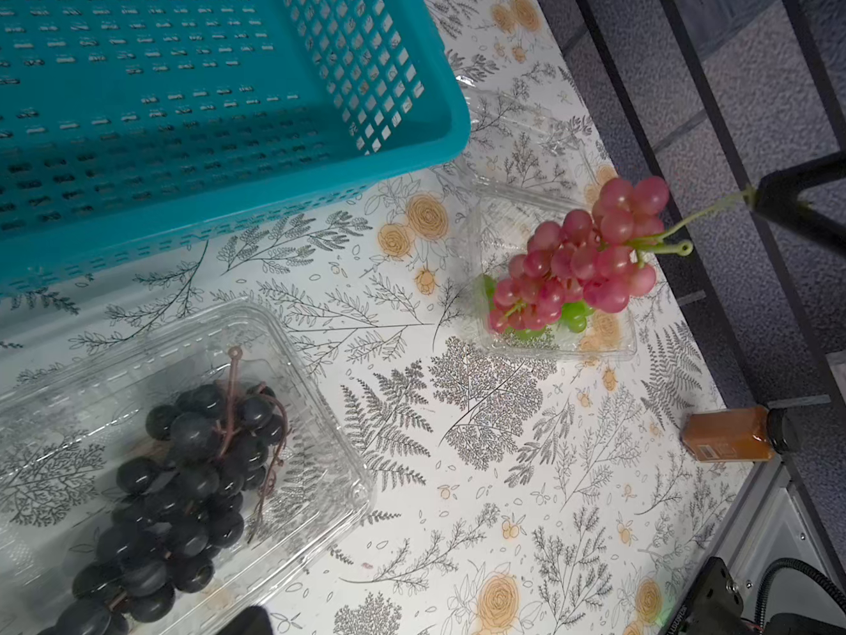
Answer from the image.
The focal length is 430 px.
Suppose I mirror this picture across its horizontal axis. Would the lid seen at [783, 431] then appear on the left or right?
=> Right.
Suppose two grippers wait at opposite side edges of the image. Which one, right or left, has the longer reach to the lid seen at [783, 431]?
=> Left.
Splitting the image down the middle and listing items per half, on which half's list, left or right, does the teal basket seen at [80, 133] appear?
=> Left.
